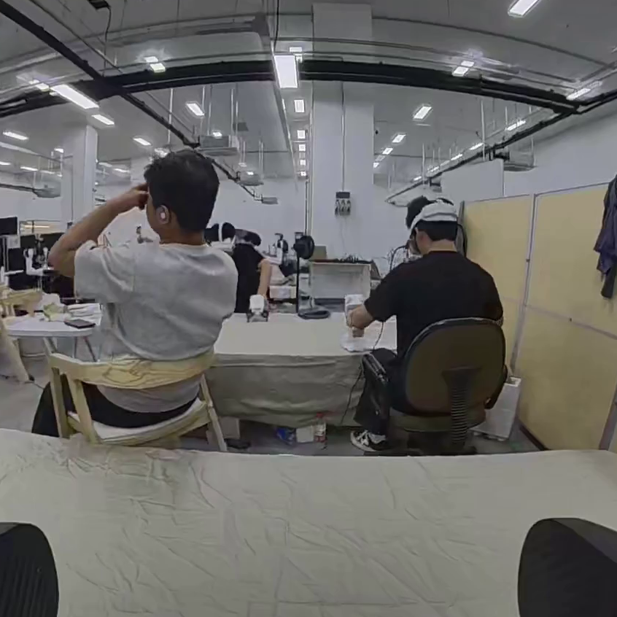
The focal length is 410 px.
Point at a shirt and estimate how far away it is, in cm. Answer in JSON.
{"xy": [432, 289], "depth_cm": 144.4}
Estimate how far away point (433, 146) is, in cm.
740.3
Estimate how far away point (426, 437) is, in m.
1.629
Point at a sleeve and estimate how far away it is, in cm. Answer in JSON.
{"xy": [101, 270], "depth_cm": 103.2}
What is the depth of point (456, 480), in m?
0.921
